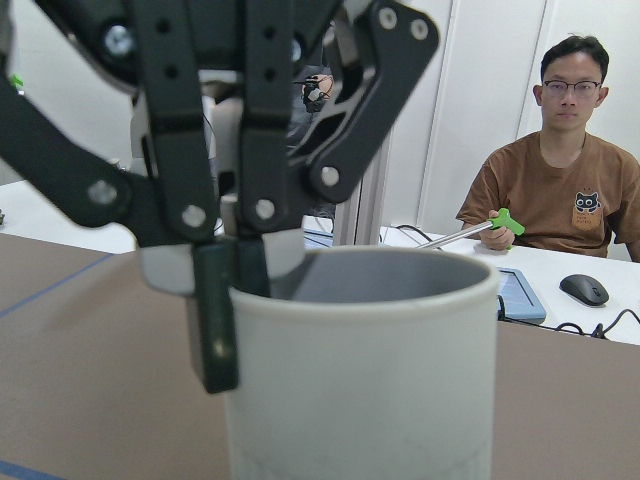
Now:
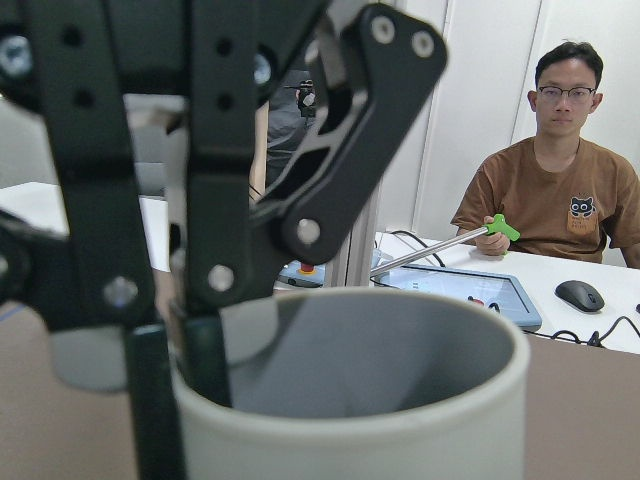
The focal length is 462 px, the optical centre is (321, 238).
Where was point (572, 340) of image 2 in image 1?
[576, 332]
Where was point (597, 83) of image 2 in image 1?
[603, 77]
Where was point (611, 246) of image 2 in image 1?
[616, 241]
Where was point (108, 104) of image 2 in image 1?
moved
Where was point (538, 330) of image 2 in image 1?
[542, 323]
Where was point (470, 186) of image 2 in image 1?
[475, 181]
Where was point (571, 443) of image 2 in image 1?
[573, 431]
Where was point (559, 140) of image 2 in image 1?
[565, 134]
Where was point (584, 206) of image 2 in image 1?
[589, 201]
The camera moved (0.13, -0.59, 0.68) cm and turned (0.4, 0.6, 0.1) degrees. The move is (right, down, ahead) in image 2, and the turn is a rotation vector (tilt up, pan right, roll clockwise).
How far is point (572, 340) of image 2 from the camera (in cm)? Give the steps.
Match in image 1: (576, 332)
Lens distortion: small
Without the rotation = (576, 332) rotated by (-0.4, -0.6, -0.1) degrees = (570, 334)
Disparity in y = 334 - 340 = -6 px, too small to triangulate
Estimated depth ≈ 72.5 cm
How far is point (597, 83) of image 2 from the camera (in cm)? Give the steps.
Match in image 1: (603, 77)
Lens distortion: small
Without the rotation = (603, 77) rotated by (-0.4, -0.6, -0.1) degrees = (595, 81)
Disparity in x = 595 - 597 = -2 px, too small to triangulate
Estimated depth ≈ 135.7 cm
